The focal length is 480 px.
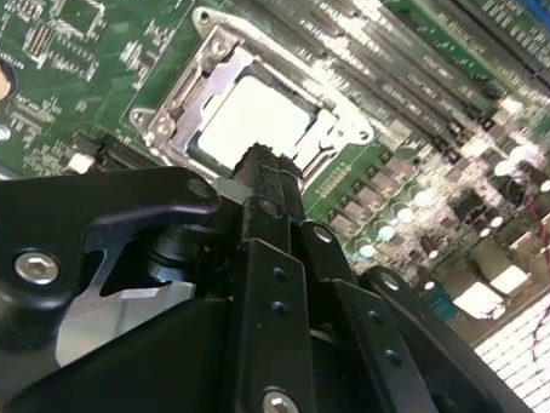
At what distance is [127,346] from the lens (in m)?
0.068

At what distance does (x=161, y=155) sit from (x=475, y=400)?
18.0cm

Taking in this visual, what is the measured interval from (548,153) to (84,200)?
24.0cm

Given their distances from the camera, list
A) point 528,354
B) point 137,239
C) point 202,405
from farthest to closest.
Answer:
point 528,354, point 137,239, point 202,405

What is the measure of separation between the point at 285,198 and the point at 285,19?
104 millimetres

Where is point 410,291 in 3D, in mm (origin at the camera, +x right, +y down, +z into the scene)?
(32, 20, 120)

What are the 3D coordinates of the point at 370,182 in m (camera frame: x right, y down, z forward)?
(0.048, -0.013, 0.252)

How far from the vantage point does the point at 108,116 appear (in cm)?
22.6

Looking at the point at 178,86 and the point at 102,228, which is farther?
the point at 178,86

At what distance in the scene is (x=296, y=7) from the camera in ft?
0.672

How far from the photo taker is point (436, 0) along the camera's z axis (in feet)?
0.677

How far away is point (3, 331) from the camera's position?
6.4 cm

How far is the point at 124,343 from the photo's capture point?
6.9cm

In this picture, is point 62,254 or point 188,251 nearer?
point 62,254

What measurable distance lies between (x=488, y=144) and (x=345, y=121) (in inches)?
2.56

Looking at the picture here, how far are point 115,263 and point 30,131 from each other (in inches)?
6.52

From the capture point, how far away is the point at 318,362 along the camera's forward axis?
0.278ft

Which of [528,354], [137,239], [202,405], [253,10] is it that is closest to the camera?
[202,405]

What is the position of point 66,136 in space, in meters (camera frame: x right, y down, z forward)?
(-0.103, -0.035, 0.229)

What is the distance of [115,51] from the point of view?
210 mm

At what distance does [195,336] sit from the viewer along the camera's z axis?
0.076 meters

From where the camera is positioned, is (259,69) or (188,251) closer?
(188,251)

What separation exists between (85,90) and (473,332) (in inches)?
9.41
